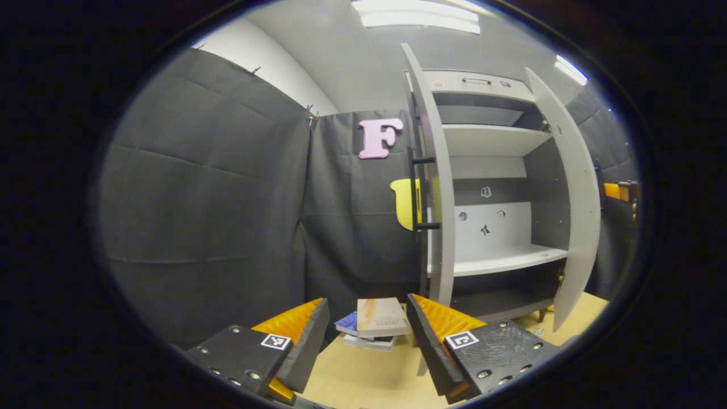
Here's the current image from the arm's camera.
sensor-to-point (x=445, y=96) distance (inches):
19
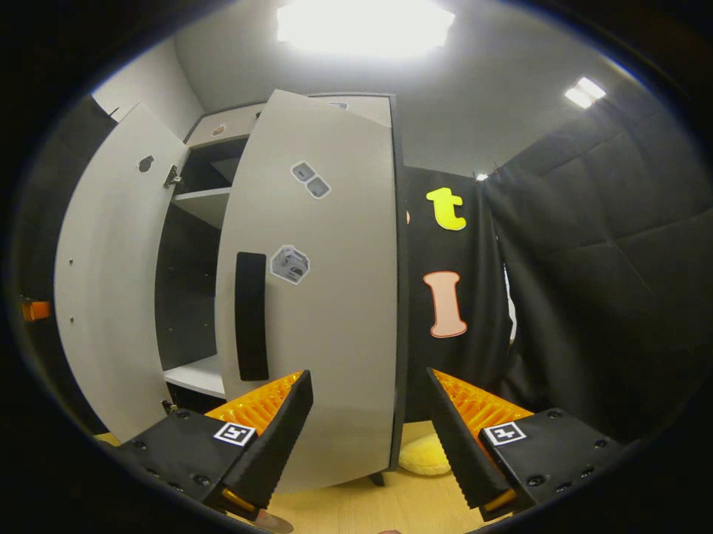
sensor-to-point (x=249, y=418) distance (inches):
3
